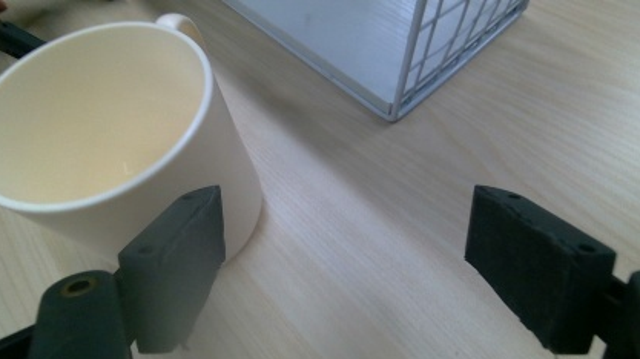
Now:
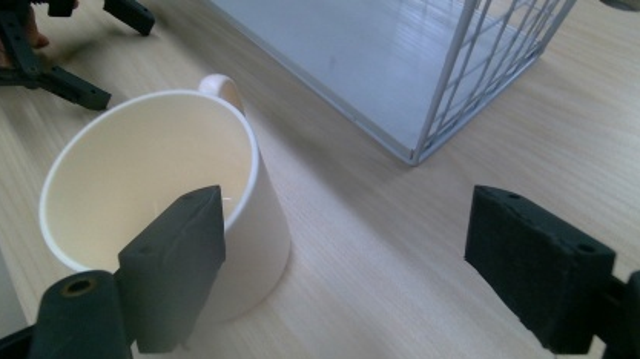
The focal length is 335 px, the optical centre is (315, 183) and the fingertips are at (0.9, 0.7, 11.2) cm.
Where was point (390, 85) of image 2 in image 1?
[368, 41]
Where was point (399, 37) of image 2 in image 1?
out of view
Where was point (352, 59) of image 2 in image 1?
[328, 16]
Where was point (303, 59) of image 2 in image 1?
[277, 17]
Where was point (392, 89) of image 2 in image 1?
[369, 45]
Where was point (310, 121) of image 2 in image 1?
[285, 81]
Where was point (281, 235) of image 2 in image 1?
[252, 194]
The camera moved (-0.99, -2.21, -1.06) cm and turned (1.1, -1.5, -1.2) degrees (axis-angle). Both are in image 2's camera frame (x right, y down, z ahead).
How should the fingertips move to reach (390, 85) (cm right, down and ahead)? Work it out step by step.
Match in image 1: (368, 41)
Lens distortion: small
Corrected for the turn = (368, 41) rotated by (-1.1, 1.5, 1.2) degrees = (379, 49)
Shift in y = 49 - 85 = -36 px
Pixels from centre = 49 - 183 = -134 px
Depth = (focal length · move down - pixels from centre · move ahead) / shift = (335 · (-2.21) - (-134) · (-1.06)) / (-36) = (-740.35 - 142.04) / (-36) = -882.39 / (-36) = 24.5 cm
Right of the camera = (x - centre x) · depth / focal length = (390 - 315) · 24.5 / 335 = 5.5 cm
Down from the camera = (y - centre y) · depth / focal length = (85 - 183) · 24.5 / 335 = -7.2 cm
From the fingertips = (right, down, depth) - fingertips = (5.5, -7.2, 24.5) - (0.9, 0.7, 11.2) = (4.6, -7.9, 13.3) cm
Between the fingers? no
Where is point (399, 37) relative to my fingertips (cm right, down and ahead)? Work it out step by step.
Match in image 1: out of view, so can't triangulate
Depth ≈ 26.9 cm
Right of the camera = (x - centre x) · depth / focal length = (399 - 315) · 26.9 / 335 = 6.7 cm
Down from the camera = (y - centre y) · depth / focal length = (37 - 183) · 26.9 / 335 = -11.7 cm
From the fingertips = (right, down, depth) - fingertips = (6.7, -11.7, 26.9) - (0.9, 0.7, 11.2) = (5.8, -12.4, 15.7) cm
Between the fingers? no
